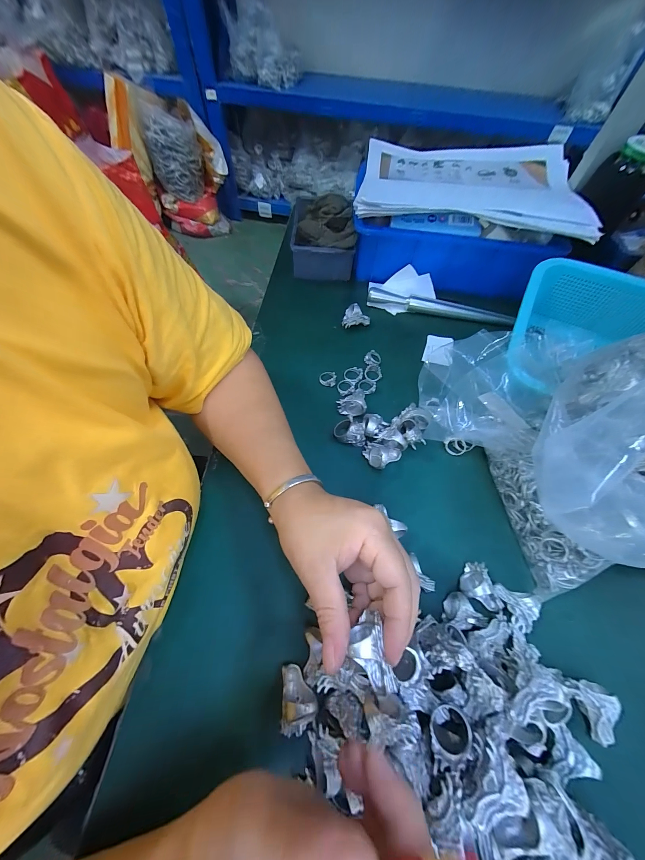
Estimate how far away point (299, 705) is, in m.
0.200
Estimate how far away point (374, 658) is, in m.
0.159
